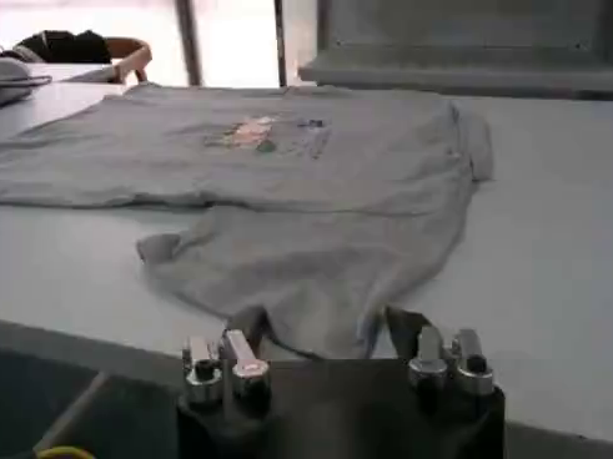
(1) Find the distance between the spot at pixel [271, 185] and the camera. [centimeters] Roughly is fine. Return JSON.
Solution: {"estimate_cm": 38}
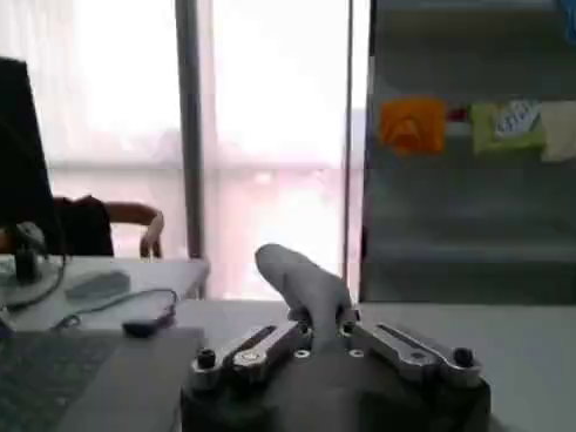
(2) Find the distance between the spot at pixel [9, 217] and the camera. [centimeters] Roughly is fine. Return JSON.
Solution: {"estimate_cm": 78}
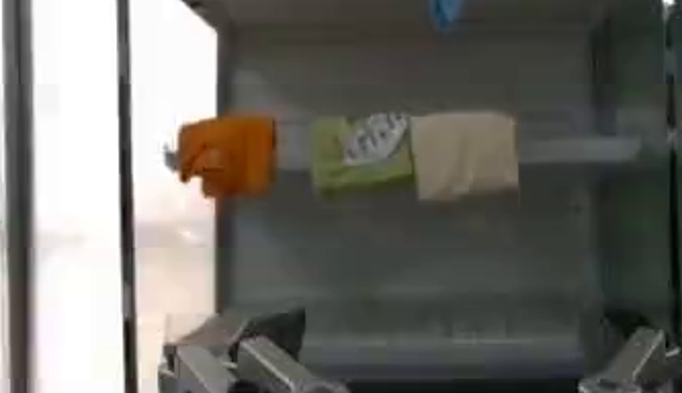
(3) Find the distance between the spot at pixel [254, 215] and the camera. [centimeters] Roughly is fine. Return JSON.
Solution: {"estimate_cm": 168}
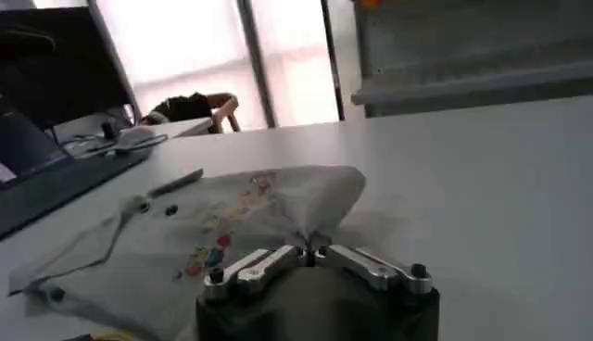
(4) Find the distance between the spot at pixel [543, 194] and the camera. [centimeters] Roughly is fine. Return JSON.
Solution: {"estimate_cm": 26}
